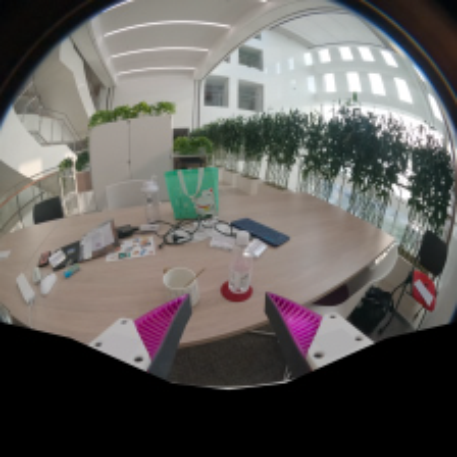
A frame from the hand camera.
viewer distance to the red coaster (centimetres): 46.7
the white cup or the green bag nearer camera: white cup
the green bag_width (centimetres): 23.9
